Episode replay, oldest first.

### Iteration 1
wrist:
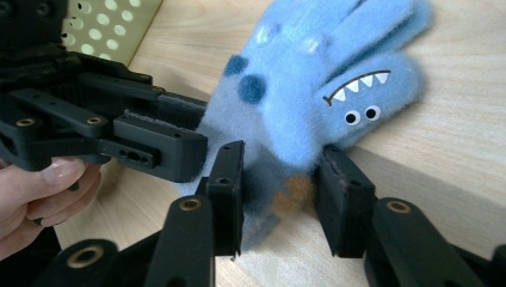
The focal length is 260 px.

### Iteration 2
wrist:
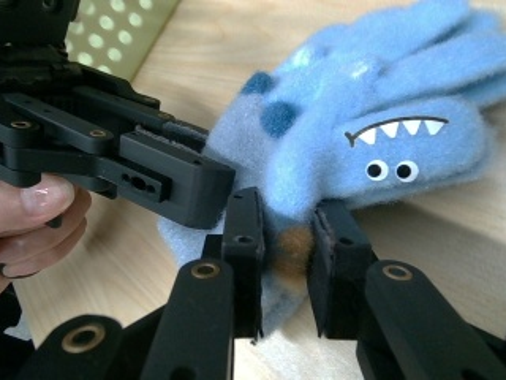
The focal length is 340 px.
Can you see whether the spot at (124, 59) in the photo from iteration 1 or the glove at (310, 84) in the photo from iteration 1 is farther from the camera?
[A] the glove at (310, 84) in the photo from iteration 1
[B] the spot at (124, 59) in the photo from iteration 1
B

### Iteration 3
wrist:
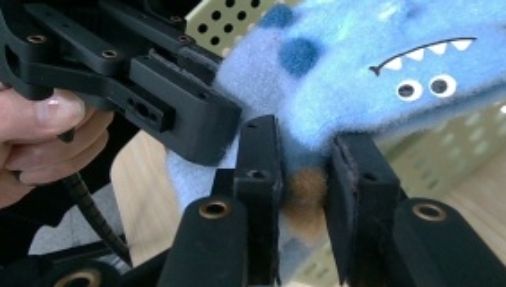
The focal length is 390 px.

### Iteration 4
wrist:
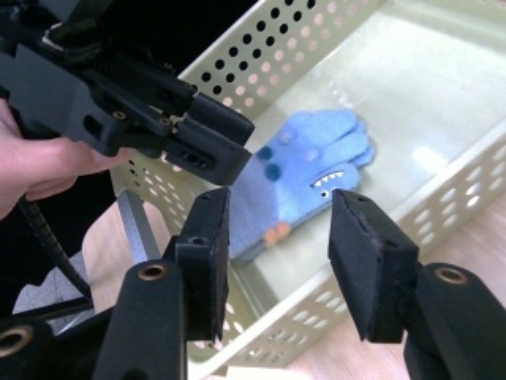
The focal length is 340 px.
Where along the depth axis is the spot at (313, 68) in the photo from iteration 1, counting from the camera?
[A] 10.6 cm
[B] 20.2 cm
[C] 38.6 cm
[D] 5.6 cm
A
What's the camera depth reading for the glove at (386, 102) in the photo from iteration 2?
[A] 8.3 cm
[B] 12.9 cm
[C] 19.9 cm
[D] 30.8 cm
A
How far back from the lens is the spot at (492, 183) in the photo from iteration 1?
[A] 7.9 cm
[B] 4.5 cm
A
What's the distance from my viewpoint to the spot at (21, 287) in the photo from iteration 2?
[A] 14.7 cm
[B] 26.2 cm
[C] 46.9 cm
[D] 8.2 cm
B
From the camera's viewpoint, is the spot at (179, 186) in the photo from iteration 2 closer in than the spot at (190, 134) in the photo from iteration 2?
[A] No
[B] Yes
B
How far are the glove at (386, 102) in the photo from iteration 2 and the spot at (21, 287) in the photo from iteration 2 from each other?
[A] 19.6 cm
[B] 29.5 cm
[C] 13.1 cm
B
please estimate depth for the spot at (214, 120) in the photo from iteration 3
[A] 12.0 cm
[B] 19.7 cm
A
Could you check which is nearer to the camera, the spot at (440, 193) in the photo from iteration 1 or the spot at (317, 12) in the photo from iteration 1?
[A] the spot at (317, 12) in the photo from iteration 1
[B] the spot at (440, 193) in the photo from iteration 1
B
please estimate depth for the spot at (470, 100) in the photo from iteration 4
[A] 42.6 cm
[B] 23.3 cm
B
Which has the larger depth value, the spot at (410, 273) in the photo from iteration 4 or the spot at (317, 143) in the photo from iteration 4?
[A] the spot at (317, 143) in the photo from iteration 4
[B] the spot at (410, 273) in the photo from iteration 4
A
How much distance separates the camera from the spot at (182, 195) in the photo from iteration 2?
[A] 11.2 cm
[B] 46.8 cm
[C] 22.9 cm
A
